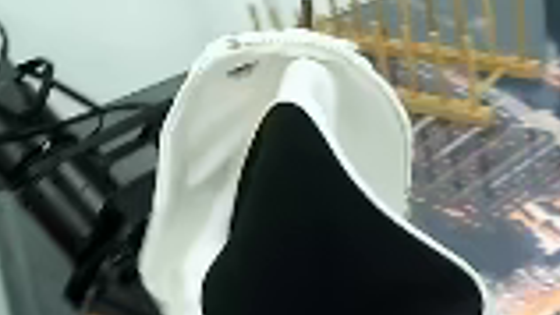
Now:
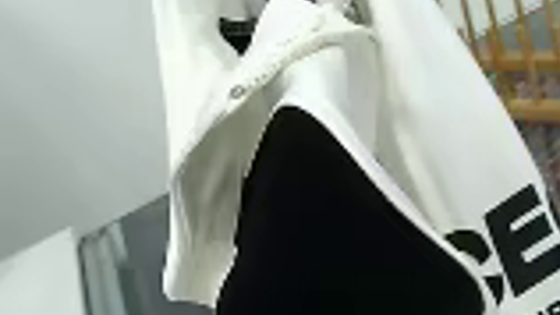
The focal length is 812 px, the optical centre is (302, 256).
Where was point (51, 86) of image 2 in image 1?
out of view
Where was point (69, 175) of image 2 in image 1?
out of view
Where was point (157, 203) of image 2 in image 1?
hidden
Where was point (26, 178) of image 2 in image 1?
out of view
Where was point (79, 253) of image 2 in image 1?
out of view
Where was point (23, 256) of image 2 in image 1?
out of view
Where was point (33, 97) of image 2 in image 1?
out of view
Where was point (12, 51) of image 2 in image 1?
out of view
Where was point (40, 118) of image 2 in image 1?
out of view
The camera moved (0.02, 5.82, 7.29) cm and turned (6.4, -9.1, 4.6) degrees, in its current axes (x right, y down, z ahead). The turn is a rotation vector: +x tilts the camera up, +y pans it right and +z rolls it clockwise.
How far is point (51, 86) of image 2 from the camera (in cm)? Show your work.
Same point in image 1: out of view, so can't triangulate
Estimated depth ~ 99.1 cm
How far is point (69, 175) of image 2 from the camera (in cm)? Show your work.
Same point in image 1: out of view, so can't triangulate
Estimated depth ~ 104.4 cm
